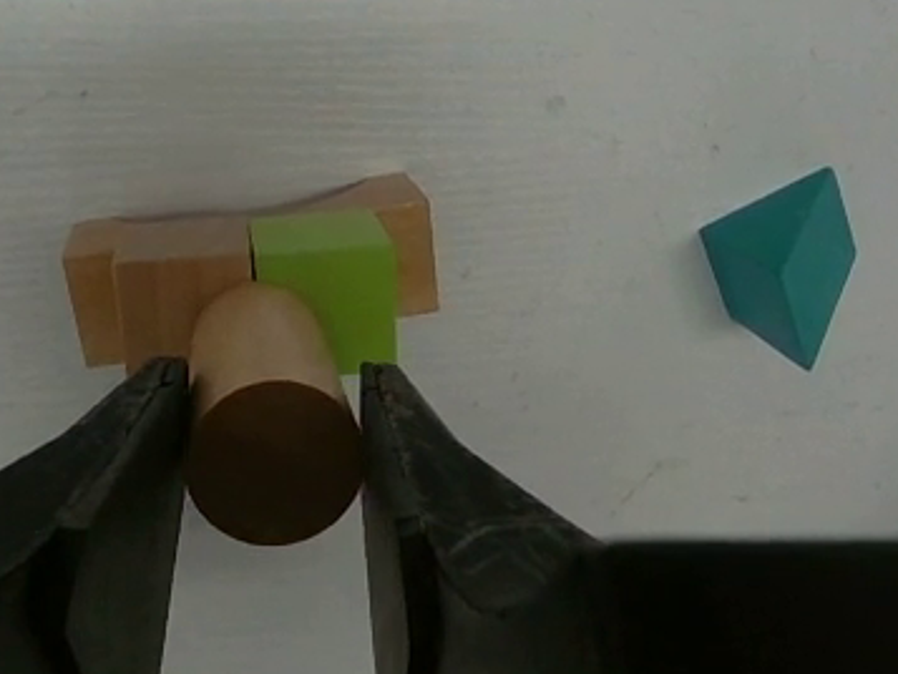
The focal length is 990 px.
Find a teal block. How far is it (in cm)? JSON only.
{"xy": [783, 252], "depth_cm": 21.1}
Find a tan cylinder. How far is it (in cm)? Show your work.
Position in the image: (272, 446)
Edge pixels: (197, 413), (350, 413)
Span in pixels = 350 - 197 = 153 px
Real span ≈ 2.0 cm
Depth = focal length * real span / span in pixels = 990 * 2.0 / 153 = 12.9 cm
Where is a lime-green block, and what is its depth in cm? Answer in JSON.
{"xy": [330, 257], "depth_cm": 17.6}
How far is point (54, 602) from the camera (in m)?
0.09
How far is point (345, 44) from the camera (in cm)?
21.3
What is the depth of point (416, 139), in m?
0.22
